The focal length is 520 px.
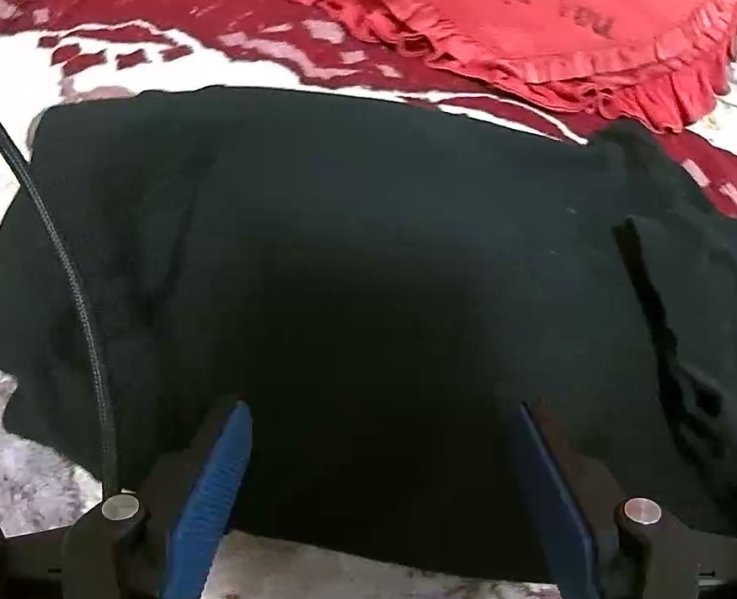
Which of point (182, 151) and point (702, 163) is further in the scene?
point (702, 163)

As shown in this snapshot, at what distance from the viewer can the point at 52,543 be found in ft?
0.227

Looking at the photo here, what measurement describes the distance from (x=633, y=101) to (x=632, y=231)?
0.611 feet

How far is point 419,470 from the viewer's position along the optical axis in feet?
0.492

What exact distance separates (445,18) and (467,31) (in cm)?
1.7

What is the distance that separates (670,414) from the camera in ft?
0.546

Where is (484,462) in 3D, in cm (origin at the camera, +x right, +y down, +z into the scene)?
(3.6, 5.1, 15.3)

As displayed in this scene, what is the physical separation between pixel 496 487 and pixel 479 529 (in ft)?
0.047

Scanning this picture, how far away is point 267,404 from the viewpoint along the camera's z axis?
0.147m

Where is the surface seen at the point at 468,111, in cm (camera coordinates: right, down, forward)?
(5.4, -10.1, 26.5)

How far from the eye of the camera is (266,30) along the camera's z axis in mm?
279

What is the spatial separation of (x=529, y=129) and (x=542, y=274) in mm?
124

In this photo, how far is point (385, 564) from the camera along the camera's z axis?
150mm

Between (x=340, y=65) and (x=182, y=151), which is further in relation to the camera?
(x=340, y=65)

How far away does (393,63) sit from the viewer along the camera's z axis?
28.3 cm

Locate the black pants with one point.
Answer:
(386, 283)

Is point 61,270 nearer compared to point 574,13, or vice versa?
point 61,270

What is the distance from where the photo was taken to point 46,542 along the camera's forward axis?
69 millimetres
